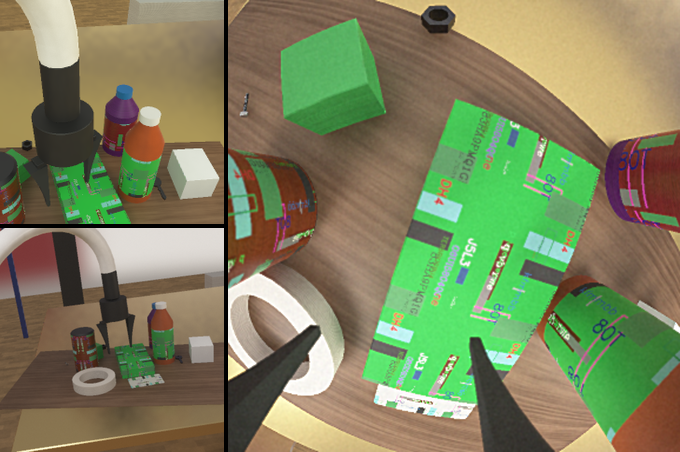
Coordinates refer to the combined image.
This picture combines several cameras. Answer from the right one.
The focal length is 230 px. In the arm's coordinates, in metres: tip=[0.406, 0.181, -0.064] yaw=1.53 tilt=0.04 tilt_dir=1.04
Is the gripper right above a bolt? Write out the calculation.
Bolt: pixel (246, 113)
Where the gripper would land: (399, 306)
Offset right in the picture ≈ -0.121 m
Offset up in the picture ≈ 0.121 m
Picture right, in the arm's axes = (cos(yaw), sin(yaw)) = (cos(1.53), sin(1.53)) = (0.041, 0.999)
Picture up, in the arm's axes = (-sin(yaw), cos(yaw)) = (-0.999, 0.041)
Move = offset right * picture right + offset up * picture up = -0.121 * (0.041, 0.999) + 0.121 * (-0.999, 0.041) = (-0.126, -0.116) m
Target = tip + move = (0.406, 0.181) + (-0.126, -0.116) = (0.280, 0.065) m
Distance to move = sqrt((-0.126)^2 + (-0.116)^2) = 0.171 m
Lined up (within 0.02 m)? 0.171 >= 0.02, so no
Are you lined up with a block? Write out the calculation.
Block: pixel (331, 80)
Where the gripper would land: (399, 306)
Offset right in the picture ≈ -0.028 m
Offset up in the picture ≈ 0.109 m
Picture right, in the arm's axes = (cos(yaw), sin(yaw)) = (cos(1.53), sin(1.53)) = (0.041, 0.999)
Picture up, in the arm's axes = (-sin(yaw), cos(yaw)) = (-0.999, 0.041)
Move = offset right * picture right + offset up * picture up = -0.028 * (0.041, 0.999) + 0.109 * (-0.999, 0.041) = (-0.110, -0.024) m
Target = tip + move = (0.406, 0.181) + (-0.110, -0.024) = (0.296, 0.157) m
Distance to move = sqrt((-0.110)^2 + (-0.024)^2) = 0.113 m
Lined up (within 0.02 m)? 0.113 >= 0.02, so no
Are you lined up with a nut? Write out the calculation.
Nut: pixel (441, 14)
Where the gripper would land: (399, 306)
Offset right in the picture ≈ 0.022 m
Offset up in the picture ≈ 0.181 m
Picture right, in the arm's axes = (cos(yaw), sin(yaw)) = (cos(1.53), sin(1.53)) = (0.041, 0.999)
Picture up, in the arm's axes = (-sin(yaw), cos(yaw)) = (-0.999, 0.041)
Move = offset right * picture right + offset up * picture up = 0.022 * (0.041, 0.999) + 0.181 * (-0.999, 0.041) = (-0.180, 0.029) m
Target = tip + move = (0.406, 0.181) + (-0.180, 0.029) = (0.226, 0.210) m
Distance to move = sqrt((-0.180)^2 + 0.029^2) = 0.182 m
Lined up (within 0.02 m)? 0.182 >= 0.02, so no
